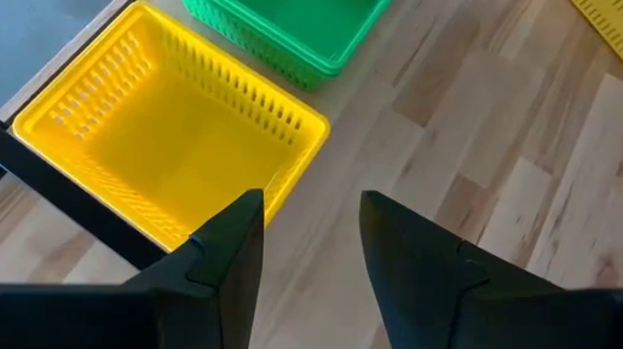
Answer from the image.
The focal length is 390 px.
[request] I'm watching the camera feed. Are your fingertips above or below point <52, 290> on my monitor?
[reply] Above
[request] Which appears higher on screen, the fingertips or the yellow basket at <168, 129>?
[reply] The yellow basket at <168, 129>
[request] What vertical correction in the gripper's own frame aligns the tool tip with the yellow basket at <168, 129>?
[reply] Down 3.5 cm
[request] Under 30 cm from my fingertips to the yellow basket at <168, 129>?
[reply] Yes
